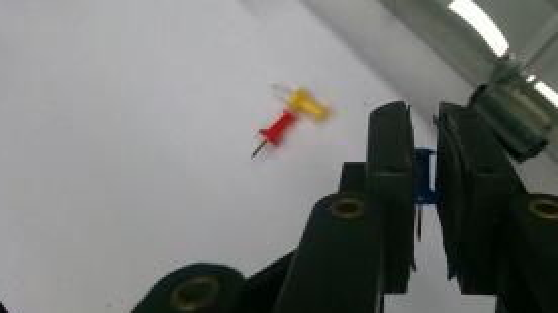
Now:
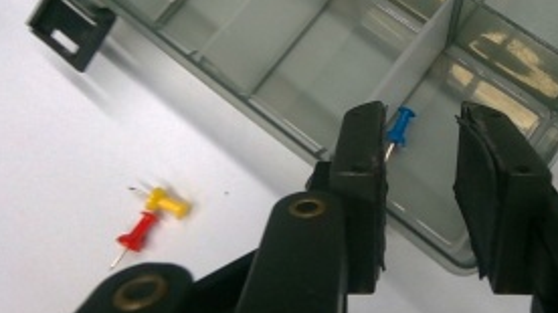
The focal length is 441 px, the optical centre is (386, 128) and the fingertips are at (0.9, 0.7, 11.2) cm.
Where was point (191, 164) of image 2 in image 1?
[332, 71]
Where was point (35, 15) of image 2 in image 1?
out of view
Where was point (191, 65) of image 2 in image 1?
out of view
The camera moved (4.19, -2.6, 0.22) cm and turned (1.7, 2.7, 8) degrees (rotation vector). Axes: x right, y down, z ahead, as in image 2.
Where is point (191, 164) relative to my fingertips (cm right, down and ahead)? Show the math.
Match in image 1: (332, 71)
Lens distortion: small
Without the rotation = (332, 71) rotated by (-1.7, -2.7, -8) degrees = (304, 93)
Disparity in x = 304 − 191 = 113 px
Pixels from centre = 304 − 386 = -82 px
Depth = (focal length × move right − pixels from centre × move ahead) ÷ disparity = (441 × 4.19 − (-82) × 0.22) ÷ 113 = (1847.79 − (-18.04)) ÷ 113 = 1865.83 ÷ 113 = 16.5 cm
Right of the camera = (x − centre x) × depth ÷ focal length = (191 − 386) × 16.5 ÷ 441 = -7.3 cm
Down from the camera = (y − centre y) × depth ÷ focal length = (164 − 128) × 16.5 ÷ 441 = 1.3 cm
From the fingertips = (right, down, depth) − fingertips = (-7.3, 1.3, 16.5) − (0.9, 0.7, 11.2) = (-8.2, 0.6, 5.3) cm
Between the fingers? no
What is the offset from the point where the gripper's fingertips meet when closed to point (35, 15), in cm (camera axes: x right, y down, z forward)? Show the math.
Match in image 1: out of view, so can't triangulate
Estimated depth ≈ 15.4 cm
Right of the camera ≈ -12.4 cm
Down from the camera ≈ -4.0 cm
From the fingertips = (right, down, depth) − fingertips = (-12.4, -4.0, 15.4) − (0.9, 0.7, 11.2) = (-13.3, -4.7, 4.2) cm
Between the fingers? no
